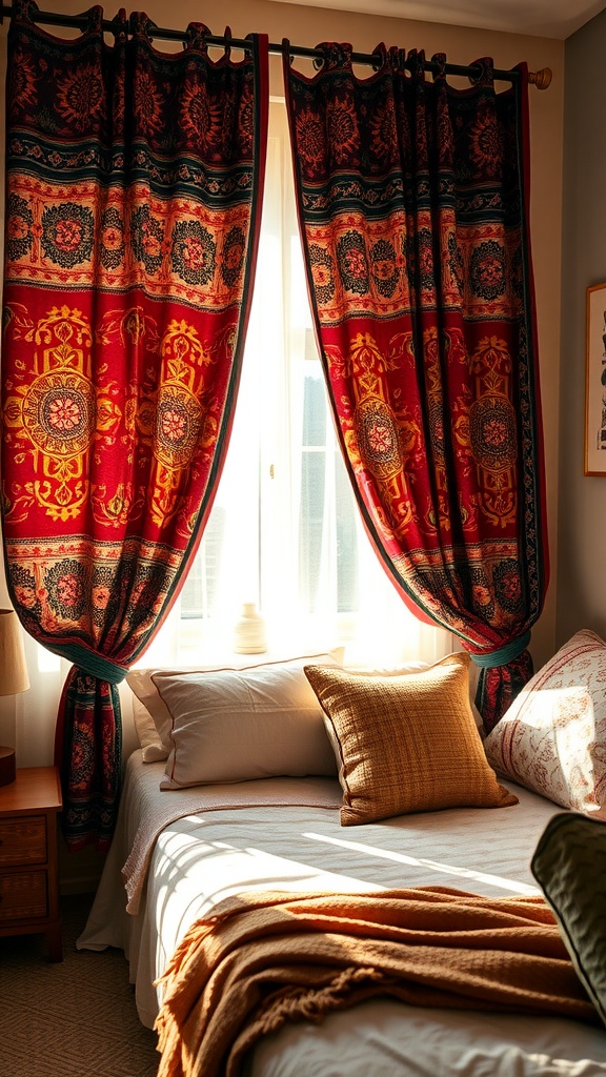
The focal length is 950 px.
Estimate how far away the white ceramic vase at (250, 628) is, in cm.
313.1
